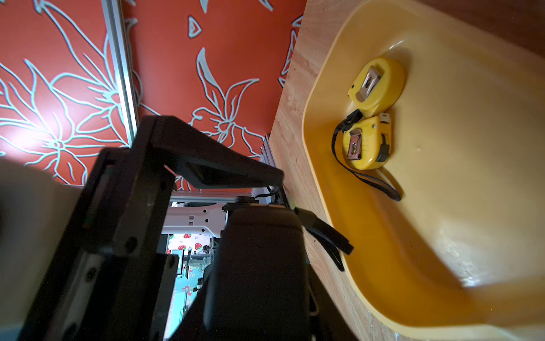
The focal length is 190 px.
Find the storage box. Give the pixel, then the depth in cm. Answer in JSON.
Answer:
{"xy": [471, 177], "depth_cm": 14.4}

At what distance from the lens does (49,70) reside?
475mm

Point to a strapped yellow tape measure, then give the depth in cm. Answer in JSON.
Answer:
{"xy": [365, 144], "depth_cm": 20.9}

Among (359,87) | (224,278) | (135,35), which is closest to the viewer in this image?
(224,278)

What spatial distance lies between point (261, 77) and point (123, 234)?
0.563m

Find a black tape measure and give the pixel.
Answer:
[256,259]

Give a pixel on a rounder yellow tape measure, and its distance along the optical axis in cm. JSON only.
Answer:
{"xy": [375, 85], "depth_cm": 20.5}

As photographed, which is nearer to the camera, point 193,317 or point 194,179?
point 193,317

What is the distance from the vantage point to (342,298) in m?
0.265

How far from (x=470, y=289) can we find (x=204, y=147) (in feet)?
0.691

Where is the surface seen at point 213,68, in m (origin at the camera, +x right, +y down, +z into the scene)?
(-0.151, -0.258, 0.538)

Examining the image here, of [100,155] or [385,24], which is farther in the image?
[385,24]

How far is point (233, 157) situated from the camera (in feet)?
0.387

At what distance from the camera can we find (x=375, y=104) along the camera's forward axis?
0.671 ft

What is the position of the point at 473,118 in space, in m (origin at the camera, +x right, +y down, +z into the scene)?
(0.158, -0.034, 0.145)

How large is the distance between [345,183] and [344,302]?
16.0cm

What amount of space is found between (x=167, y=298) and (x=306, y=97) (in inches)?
15.42

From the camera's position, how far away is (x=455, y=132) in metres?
0.156

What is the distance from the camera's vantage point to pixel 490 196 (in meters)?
0.134

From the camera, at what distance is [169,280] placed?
120mm

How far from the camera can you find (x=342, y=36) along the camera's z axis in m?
0.205
